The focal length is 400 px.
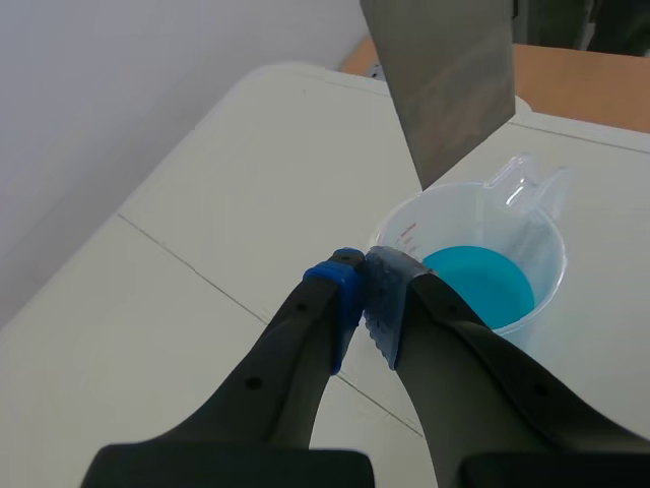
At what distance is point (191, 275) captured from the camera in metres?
0.365

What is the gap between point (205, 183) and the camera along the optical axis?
424 mm

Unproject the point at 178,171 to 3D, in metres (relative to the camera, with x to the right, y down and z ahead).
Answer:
(-0.169, -0.091, 0.450)

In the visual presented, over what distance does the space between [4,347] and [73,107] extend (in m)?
0.303

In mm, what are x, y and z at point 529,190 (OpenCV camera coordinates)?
(111, -34, 219)

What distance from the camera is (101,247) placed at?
426 millimetres

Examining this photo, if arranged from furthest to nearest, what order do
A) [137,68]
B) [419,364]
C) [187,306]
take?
[137,68]
[187,306]
[419,364]

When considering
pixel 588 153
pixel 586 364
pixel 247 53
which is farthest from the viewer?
pixel 247 53

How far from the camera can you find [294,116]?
1.424 feet

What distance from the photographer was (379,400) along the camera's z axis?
0.258 metres

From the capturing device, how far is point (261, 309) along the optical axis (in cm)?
32.3

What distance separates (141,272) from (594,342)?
374 millimetres

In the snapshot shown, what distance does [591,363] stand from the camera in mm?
230

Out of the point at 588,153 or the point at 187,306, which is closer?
the point at 588,153

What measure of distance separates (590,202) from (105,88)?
57.4cm

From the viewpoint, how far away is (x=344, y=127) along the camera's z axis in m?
0.400

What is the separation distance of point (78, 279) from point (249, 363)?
16.81 inches

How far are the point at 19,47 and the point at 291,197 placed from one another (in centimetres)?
37.2

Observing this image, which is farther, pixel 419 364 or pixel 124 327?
pixel 124 327

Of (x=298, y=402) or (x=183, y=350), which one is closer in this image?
(x=298, y=402)

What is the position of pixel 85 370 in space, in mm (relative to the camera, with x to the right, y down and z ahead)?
(-213, 105, 348)

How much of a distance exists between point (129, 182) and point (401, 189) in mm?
449

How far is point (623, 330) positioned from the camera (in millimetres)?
233
